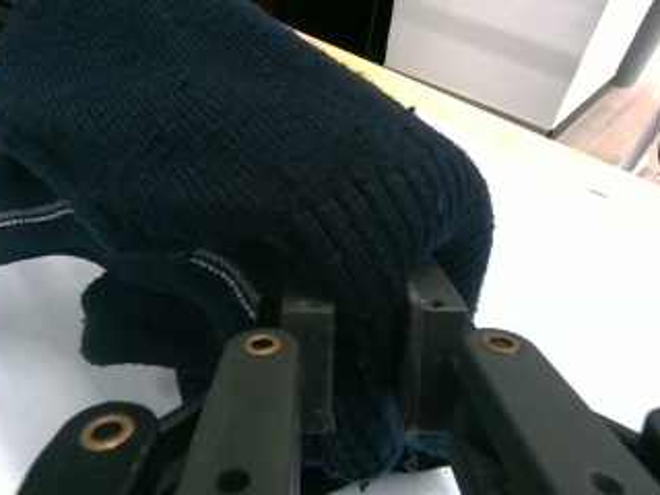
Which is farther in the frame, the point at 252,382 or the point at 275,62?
the point at 275,62

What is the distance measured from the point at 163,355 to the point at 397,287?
0.289 feet

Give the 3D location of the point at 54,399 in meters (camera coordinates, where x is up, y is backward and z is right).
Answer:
(-0.080, -0.228, -0.144)

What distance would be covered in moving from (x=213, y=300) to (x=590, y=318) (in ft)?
0.91

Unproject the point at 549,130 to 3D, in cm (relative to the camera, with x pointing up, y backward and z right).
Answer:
(42.5, -165.8, 79.9)

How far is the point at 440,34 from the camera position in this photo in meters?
1.72

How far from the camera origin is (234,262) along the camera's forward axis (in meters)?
0.10

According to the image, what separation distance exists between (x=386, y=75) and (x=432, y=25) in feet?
4.35

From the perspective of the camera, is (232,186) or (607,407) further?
(607,407)

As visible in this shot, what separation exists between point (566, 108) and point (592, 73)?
0.671 feet

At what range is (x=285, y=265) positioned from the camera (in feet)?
0.31

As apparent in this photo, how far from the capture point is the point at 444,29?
5.580 ft

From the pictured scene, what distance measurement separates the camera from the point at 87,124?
0.11 m

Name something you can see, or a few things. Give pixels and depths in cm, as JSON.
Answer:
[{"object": "ribbed hem", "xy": [207, 155], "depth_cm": 9.6}]

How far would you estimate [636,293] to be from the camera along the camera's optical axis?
0.31 meters

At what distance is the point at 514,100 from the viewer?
1.68 metres

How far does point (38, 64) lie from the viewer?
12.0 cm

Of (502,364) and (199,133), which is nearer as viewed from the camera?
(502,364)
